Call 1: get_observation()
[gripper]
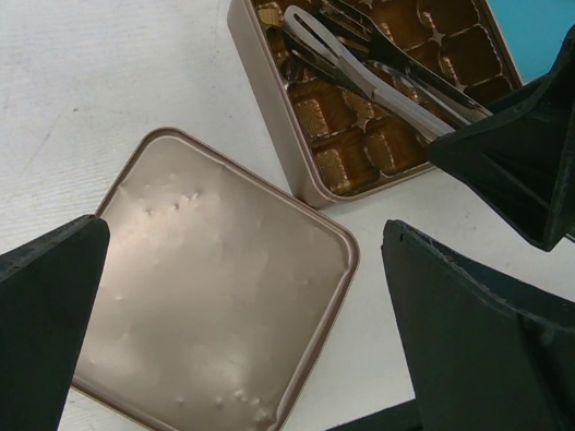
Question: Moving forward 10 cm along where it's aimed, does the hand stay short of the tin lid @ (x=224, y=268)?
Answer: no

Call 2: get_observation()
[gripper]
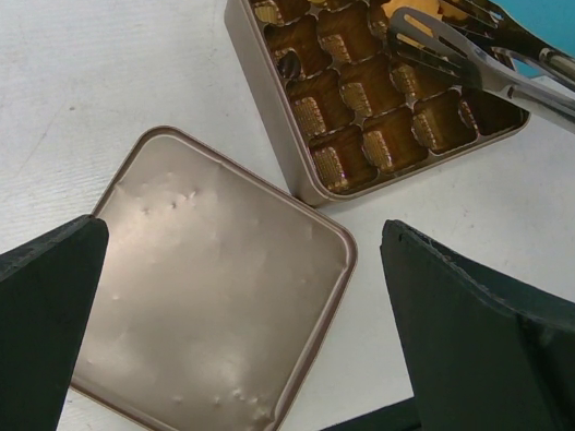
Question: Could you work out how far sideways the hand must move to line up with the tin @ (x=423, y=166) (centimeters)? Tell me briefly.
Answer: Estimate: 12.1 cm to the right.

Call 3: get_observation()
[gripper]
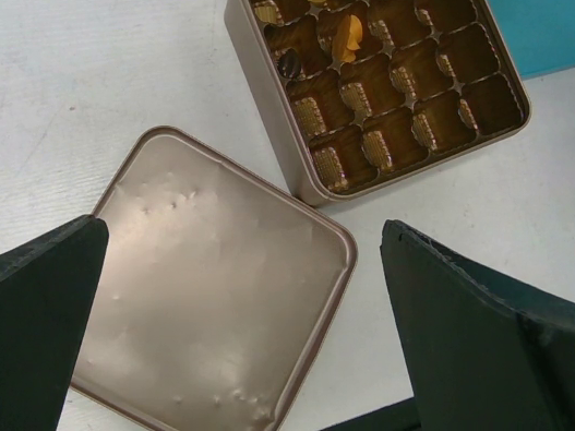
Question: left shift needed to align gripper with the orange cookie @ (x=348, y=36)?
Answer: no

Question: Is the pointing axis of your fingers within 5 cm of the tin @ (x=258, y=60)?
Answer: no

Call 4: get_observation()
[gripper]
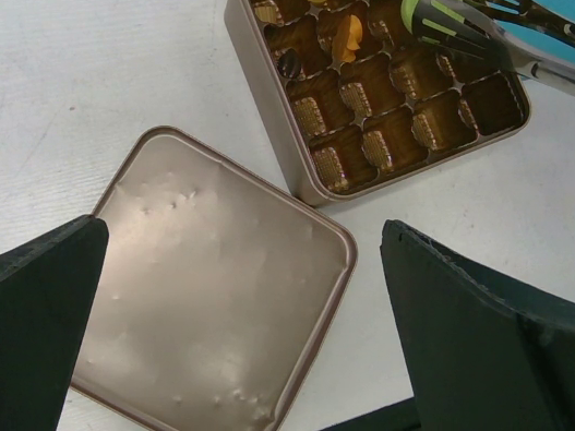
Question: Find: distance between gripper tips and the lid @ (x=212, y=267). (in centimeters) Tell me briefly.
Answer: Close to 20.1 cm.

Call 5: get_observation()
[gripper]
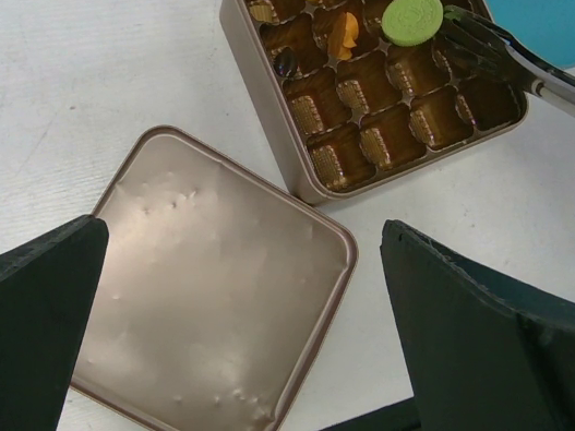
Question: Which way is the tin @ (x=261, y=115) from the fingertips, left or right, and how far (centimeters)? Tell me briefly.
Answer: 0.6 cm to the right, roughly.

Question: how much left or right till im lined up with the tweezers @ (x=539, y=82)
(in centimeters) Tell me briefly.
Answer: Roughly 18.9 cm to the right for the tweezers @ (x=539, y=82).

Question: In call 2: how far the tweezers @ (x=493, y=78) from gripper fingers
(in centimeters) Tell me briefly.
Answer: About 19.0 cm.

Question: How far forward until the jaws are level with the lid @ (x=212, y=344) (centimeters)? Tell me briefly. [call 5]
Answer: Something like 3.7 cm.

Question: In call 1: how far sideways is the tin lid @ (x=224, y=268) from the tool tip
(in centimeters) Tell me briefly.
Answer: Roughly 2.1 cm to the left for the tin lid @ (x=224, y=268).

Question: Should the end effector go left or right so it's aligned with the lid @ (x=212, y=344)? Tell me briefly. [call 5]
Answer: Should be left.

